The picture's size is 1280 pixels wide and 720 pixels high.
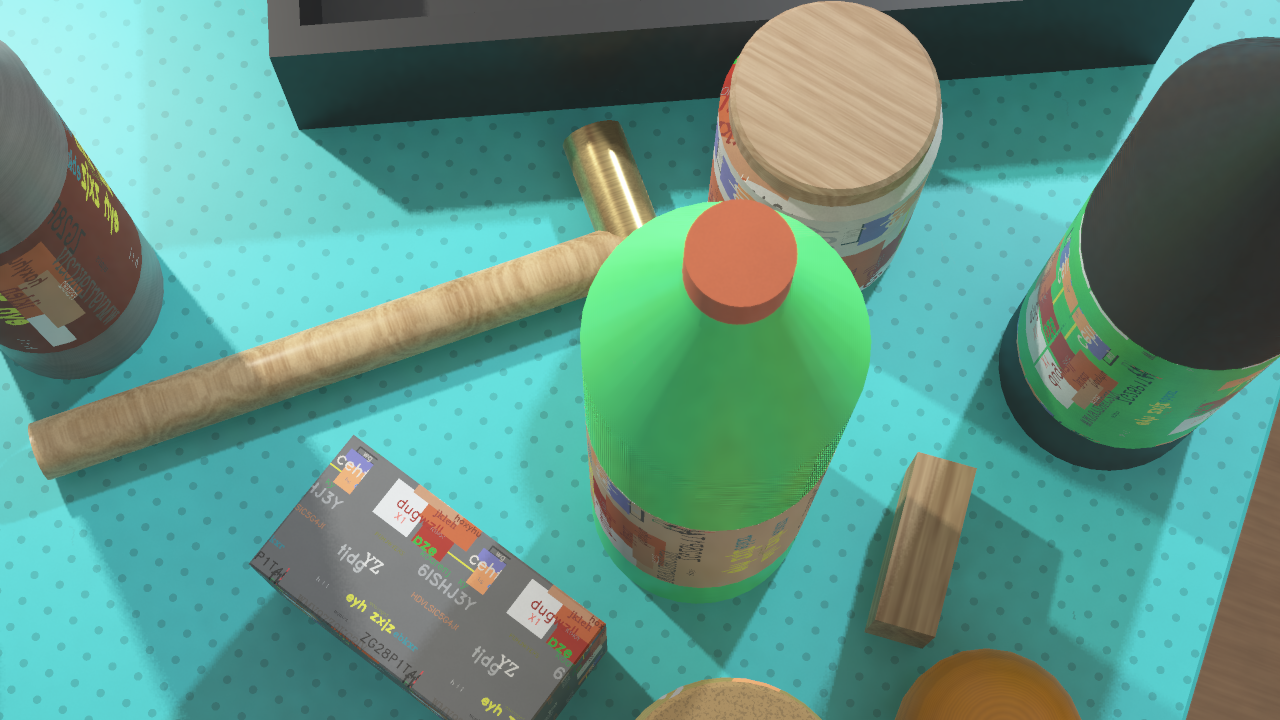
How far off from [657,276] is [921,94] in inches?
8.39

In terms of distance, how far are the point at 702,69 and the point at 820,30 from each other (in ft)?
0.359

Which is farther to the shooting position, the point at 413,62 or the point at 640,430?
the point at 413,62

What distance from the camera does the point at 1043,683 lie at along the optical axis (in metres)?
0.737

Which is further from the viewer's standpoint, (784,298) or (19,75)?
(19,75)

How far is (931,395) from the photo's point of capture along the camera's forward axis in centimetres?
82.7

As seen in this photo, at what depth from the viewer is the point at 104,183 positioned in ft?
2.467

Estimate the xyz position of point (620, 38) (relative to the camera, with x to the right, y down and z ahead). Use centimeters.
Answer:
(-0.8, -13.1, 79.7)

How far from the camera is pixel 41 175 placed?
66.8 cm

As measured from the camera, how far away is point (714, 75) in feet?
2.757

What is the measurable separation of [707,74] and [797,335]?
315 mm

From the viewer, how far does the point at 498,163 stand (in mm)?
854

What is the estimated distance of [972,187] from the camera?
85.3cm

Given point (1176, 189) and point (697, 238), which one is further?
point (1176, 189)

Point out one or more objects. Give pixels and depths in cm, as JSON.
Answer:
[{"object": "bottle", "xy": [716, 393], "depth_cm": 55.2}, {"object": "jar", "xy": [831, 128], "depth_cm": 72.1}]

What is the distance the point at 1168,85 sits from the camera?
610mm

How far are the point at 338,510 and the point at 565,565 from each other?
112 millimetres

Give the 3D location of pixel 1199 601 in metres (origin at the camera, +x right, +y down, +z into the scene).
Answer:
(0.230, 0.099, 0.804)
